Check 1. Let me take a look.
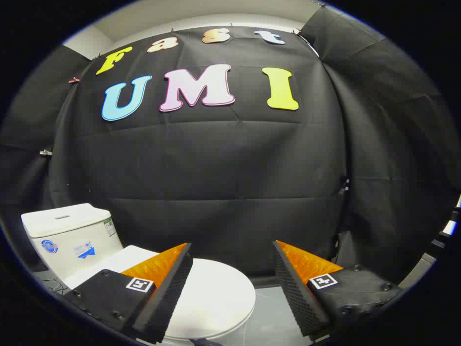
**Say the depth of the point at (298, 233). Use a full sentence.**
In this image, the depth of the point at (298, 233) is roughly 689mm.

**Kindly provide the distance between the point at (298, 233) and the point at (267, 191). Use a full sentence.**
Going straight from the point at (298, 233) to the point at (267, 191) covers 301mm.

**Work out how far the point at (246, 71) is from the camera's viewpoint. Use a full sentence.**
The point at (246, 71) has a depth from the camera of 686mm.

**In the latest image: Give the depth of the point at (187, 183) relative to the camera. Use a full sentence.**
Along the camera's viewing axis, the point at (187, 183) is 677mm out.

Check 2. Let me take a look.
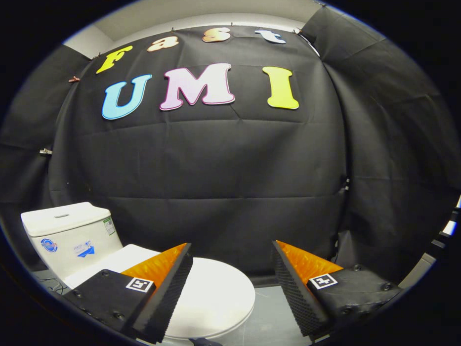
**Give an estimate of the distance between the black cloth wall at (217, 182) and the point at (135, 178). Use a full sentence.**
As the crow flies, the black cloth wall at (217, 182) to the point at (135, 178) is 393mm.

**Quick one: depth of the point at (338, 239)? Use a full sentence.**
Looking through the camera, the point at (338, 239) is about 703mm away.

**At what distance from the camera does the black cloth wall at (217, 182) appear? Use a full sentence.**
From the viewpoint of this photo, the black cloth wall at (217, 182) is 680mm away.

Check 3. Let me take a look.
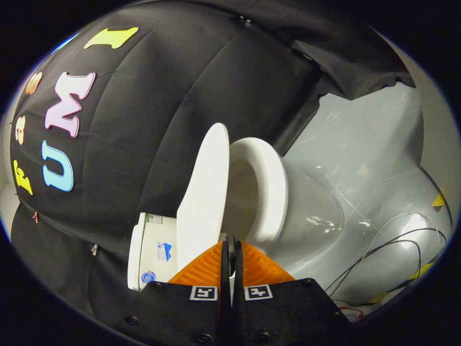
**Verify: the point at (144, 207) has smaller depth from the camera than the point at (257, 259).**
No

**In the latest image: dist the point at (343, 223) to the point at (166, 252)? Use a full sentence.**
The straight-line distance between the point at (343, 223) and the point at (166, 252) is 605mm.

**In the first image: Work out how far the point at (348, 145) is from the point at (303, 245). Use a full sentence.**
As the crow flies, the point at (348, 145) to the point at (303, 245) is 640mm.

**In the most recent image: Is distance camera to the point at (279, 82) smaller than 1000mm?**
Yes

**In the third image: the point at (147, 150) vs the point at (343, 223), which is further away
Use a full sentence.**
From the camera's viewpoint, the farther of the point at (147, 150) and the point at (343, 223) is the point at (147, 150).

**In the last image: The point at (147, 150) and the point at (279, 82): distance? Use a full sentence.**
In the real scene, the point at (147, 150) and the point at (279, 82) are separated by 715mm, point to point.

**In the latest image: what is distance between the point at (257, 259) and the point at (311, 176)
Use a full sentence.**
Measured in 3D, the distance from the point at (257, 259) to the point at (311, 176) is 618mm.

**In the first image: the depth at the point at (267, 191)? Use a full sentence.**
The distance between the lens and the point at (267, 191) is 685mm.

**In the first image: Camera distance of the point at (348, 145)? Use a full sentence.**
The range from the camera to the point at (348, 145) is 671mm.

